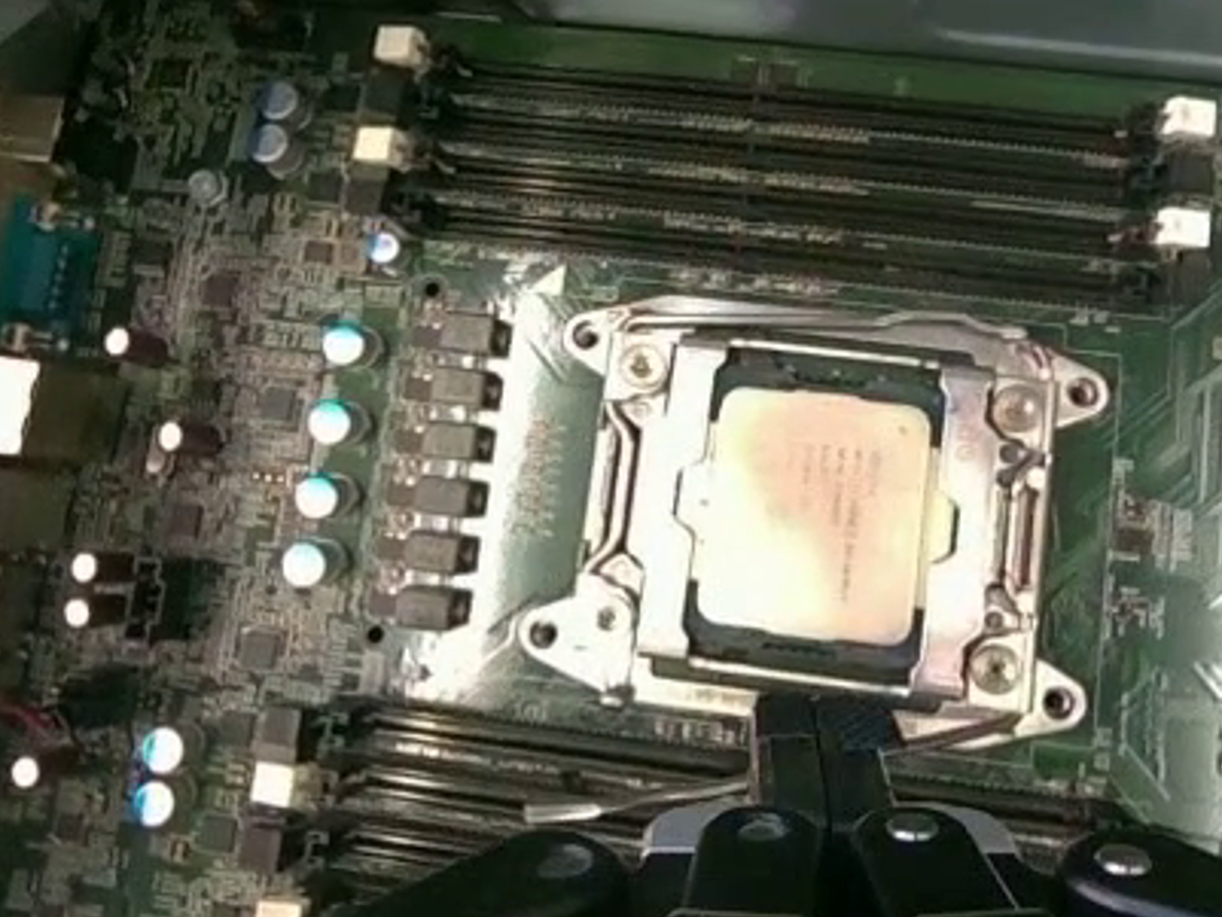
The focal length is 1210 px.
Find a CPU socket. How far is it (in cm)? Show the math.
Location: (824, 482)
Edge pixels: (593, 497), (1046, 532)
Size in pixels = √((1046 − 593)² + (532 − 497)²) = 454 px
Physical size ≈ 8.3 cm
Depth = focal length × physical size / size in pixels = 1210 × 8.3 / 454 = 22.1 cm
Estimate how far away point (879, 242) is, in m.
0.23
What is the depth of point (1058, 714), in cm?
21.8
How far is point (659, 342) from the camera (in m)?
0.23
